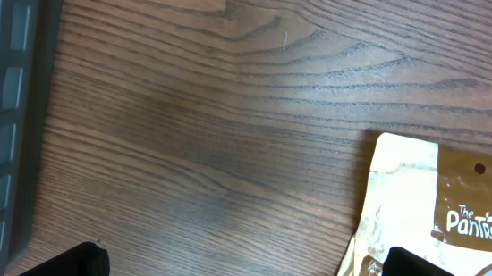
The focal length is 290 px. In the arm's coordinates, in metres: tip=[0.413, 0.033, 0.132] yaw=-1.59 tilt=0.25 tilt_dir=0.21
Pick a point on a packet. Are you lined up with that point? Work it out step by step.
Packet: pixel (445, 211)
Spot straight below the gripper: (252, 162)
Error right in the image ≈ 0.129 m
Error up in the image ≈ -0.022 m
Image right, in the arm's axes = (cos(yaw), sin(yaw)) = (cos(-1.59), sin(-1.59)) = (-0.019, -1.000)
Image up, in the arm's axes = (-sin(yaw), cos(yaw)) = (1.000, -0.019)
Move = error right × image right + error up × image up = 0.129 × (-0.019, -1.000) + (-0.022) × (1.000, -0.019) = (-0.024, -0.129) m
New position = tip + move = (0.413, 0.033) + (-0.024, -0.129) = (0.389, -0.096) m
Length of the move = √((-0.024)² + (-0.129)²) = 0.131 m
Lined up (within 0.02 m)? 0.131 ≥ 0.02, so no
